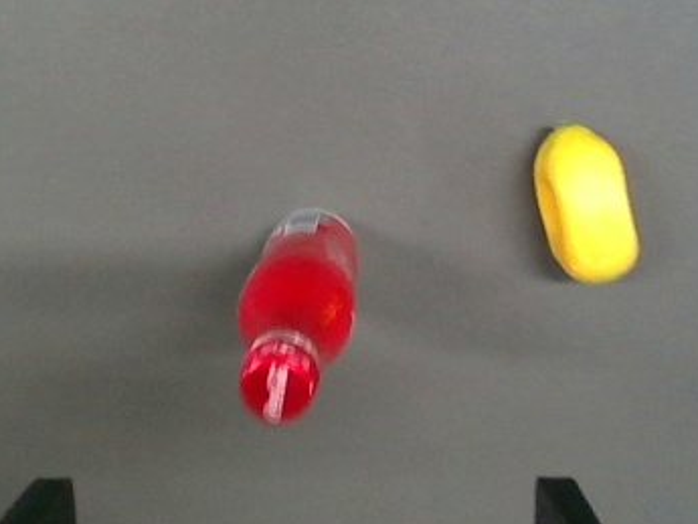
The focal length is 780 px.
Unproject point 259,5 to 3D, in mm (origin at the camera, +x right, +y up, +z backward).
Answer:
(-48, 139, -415)

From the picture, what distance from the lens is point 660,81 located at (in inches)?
16.79

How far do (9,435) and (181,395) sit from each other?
0.110 metres

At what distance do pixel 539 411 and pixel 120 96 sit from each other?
1.006 feet

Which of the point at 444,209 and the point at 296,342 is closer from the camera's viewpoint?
the point at 296,342

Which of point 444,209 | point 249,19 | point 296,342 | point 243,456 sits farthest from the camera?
point 243,456

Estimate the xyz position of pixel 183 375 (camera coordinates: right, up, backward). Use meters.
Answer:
(-0.099, -0.067, -0.469)

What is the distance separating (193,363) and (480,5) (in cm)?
26.3

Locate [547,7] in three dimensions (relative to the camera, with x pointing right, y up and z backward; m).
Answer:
(0.107, 0.138, -0.416)

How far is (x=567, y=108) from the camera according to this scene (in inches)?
16.93

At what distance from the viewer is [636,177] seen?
17.32 inches

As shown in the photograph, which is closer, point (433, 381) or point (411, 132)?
point (411, 132)

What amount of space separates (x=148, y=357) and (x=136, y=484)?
8.5cm

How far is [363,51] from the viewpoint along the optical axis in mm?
422

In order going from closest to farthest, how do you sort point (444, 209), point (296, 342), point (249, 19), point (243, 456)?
point (296, 342) → point (249, 19) → point (444, 209) → point (243, 456)

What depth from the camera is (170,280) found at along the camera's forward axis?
45.4 cm

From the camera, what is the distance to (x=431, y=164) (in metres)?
0.438

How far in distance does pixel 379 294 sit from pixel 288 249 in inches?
4.26

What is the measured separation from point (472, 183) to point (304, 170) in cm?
9.5

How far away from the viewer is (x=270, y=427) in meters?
0.478

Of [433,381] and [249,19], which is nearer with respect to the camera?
[249,19]

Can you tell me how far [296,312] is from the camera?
31.1cm

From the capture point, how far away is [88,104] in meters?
0.428
